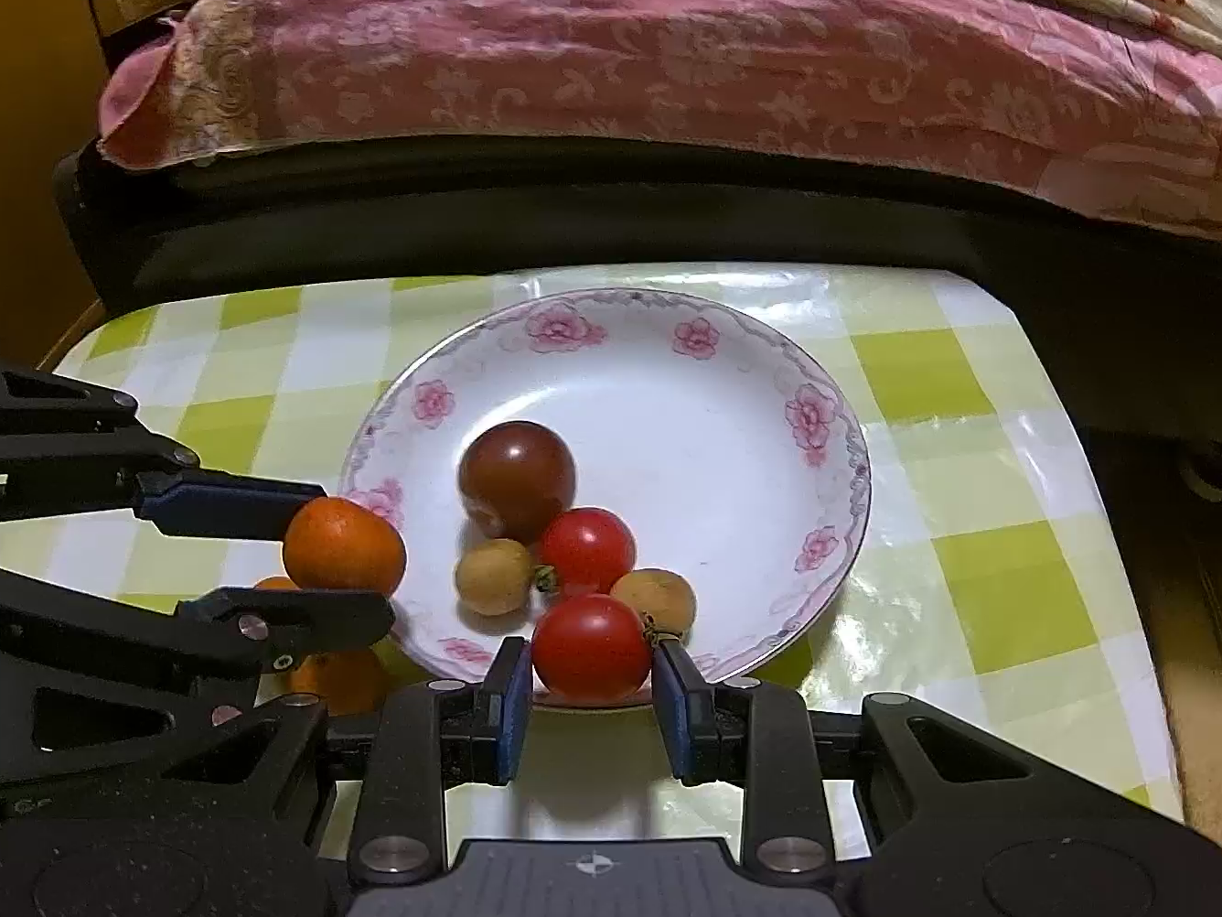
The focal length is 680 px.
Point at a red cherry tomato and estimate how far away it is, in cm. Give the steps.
Location: (592, 647)
Edge pixels: (591, 593), (591, 702)
Size in the image = 702 - 593 = 109 px
Real size ≈ 2.5 cm
Depth = focal length × real size / size in the image = 680 × 2.5 / 109 = 15.6 cm
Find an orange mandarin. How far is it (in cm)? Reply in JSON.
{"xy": [343, 546], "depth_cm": 16.9}
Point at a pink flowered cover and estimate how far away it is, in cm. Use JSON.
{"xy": [686, 29], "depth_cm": 25.8}
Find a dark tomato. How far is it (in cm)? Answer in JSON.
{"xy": [517, 480], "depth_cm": 21.6}
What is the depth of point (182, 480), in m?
0.149
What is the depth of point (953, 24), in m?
0.233
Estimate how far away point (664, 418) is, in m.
0.270
